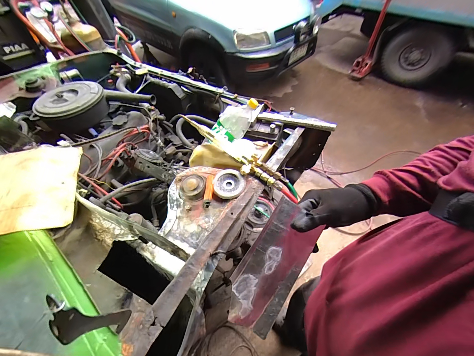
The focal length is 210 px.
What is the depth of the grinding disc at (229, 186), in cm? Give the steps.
Edge pixels: (213, 184), (245, 184)
Real size ≈ 8.1 cm
Size in the image = 245 − 213 = 32 px
Distance from the camera = focal length × real size ÷ size in the image = 210 × 8.1 ÷ 32 = 53.2 cm
